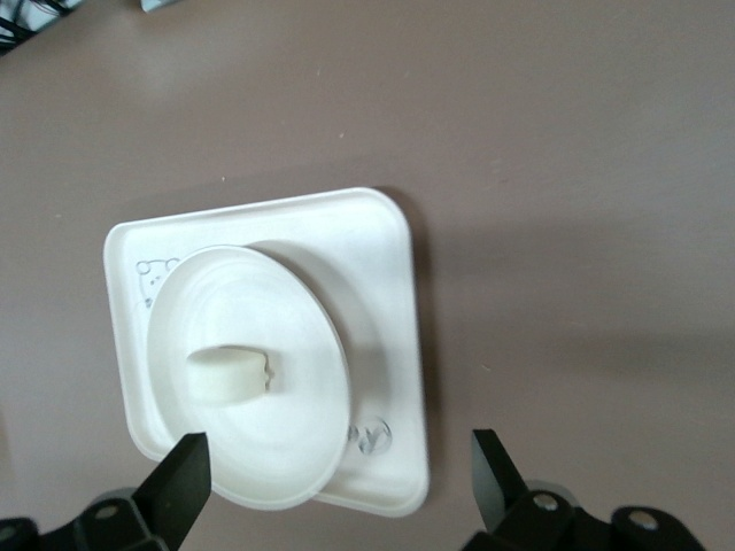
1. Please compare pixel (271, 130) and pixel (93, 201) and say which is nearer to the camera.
Pixel (271, 130).
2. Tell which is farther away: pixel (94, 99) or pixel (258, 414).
Pixel (94, 99).
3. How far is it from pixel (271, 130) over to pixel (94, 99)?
8.8 inches.
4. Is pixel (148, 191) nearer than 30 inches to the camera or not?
Yes.
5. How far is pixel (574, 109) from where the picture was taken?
9.4 inches.
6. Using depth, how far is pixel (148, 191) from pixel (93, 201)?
3.4 inches.
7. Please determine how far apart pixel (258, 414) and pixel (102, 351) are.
8.7 inches.
